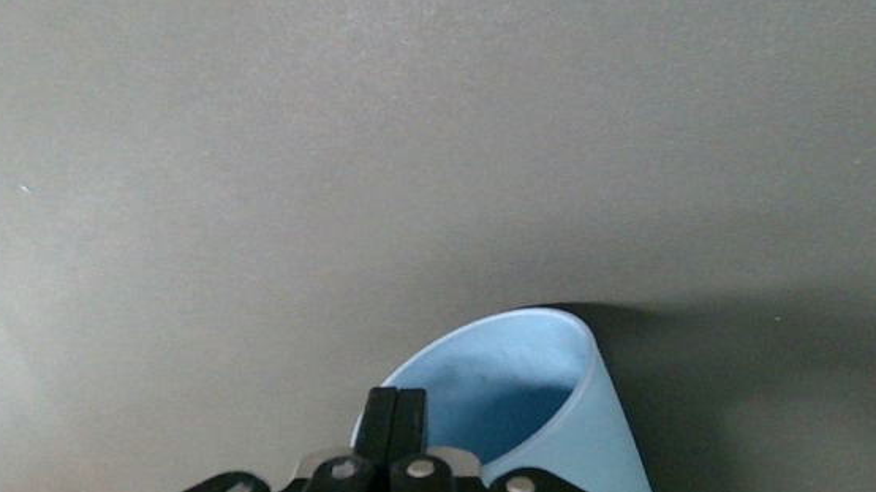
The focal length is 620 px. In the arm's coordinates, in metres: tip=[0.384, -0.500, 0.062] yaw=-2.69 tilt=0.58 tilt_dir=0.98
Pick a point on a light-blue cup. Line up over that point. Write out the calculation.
Light-blue cup: pixel (519, 385)
Spot straight below the gripper: (483, 353)
Gap right in the image: about 0.012 m
Gap up in the image: about -0.012 m
Image right, in the arm's axes = (cos(yaw), sin(yaw)) = (cos(-2.69), sin(-2.69)) = (-0.900, -0.436)
Image up, in the arm's axes = (-sin(yaw), cos(yaw)) = (0.436, -0.900)
Move = gap right * image right + gap up * image up = 0.012 * (-0.900, -0.436) + (-0.012) * (0.436, -0.900) = (-0.016, 0.006) m
Target = tip + move = (0.384, -0.500) + (-0.016, 0.006) = (0.368, -0.494) m
Length of the move = sqrt((-0.016)^2 + 0.006^2) = 0.017 m
Lined up to begin with (within 0.02 m)? 0.017 < 0.02, so yes
